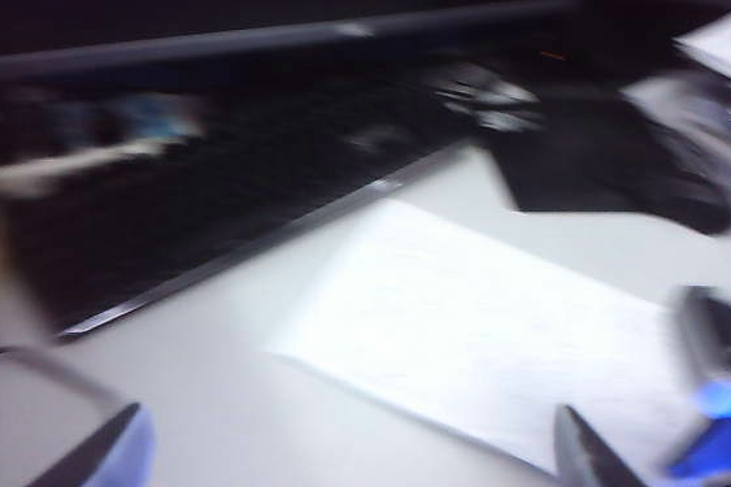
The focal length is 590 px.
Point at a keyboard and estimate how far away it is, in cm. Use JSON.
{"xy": [131, 230], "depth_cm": 44.5}
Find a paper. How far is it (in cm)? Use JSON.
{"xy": [466, 331], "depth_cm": 46.4}
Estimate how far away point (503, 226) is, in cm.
57.3
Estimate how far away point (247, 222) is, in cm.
47.6
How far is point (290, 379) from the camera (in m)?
0.408
